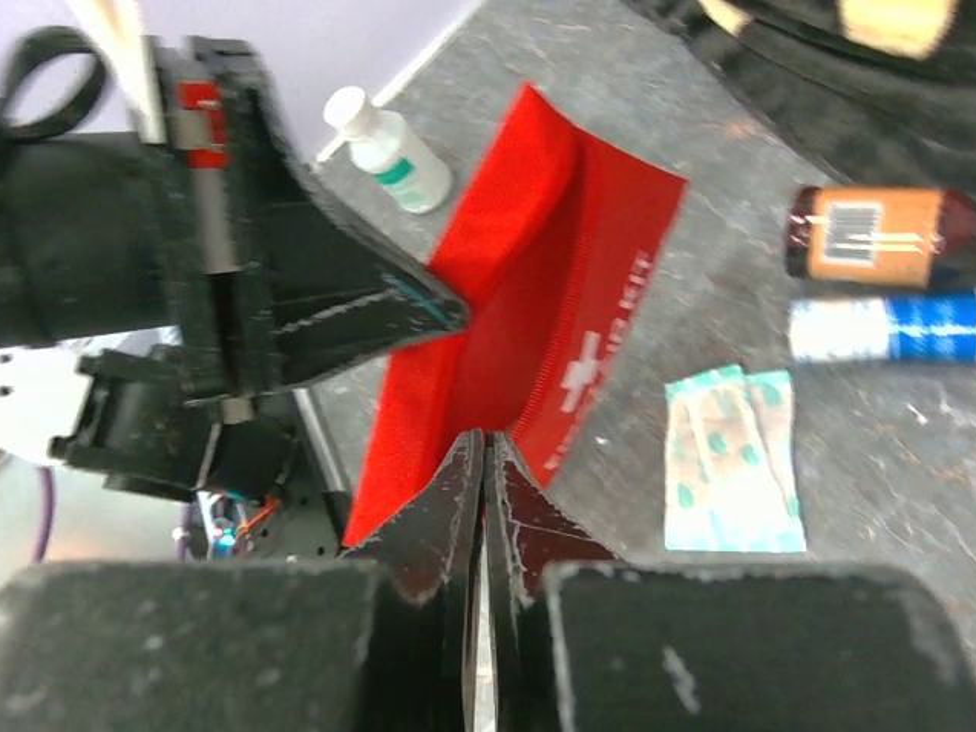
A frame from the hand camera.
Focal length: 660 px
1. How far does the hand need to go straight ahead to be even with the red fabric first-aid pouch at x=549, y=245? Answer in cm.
Approximately 11.4 centimeters.
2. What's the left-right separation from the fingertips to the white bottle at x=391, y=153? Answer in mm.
Left by 65 millimeters.
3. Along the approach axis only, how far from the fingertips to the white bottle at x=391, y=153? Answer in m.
Approximately 0.311 meters.
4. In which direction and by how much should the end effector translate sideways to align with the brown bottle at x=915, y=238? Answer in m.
Right by 0.182 meters.
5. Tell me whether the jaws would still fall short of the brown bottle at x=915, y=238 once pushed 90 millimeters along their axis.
Yes.
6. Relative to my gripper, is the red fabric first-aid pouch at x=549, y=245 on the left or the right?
Right.
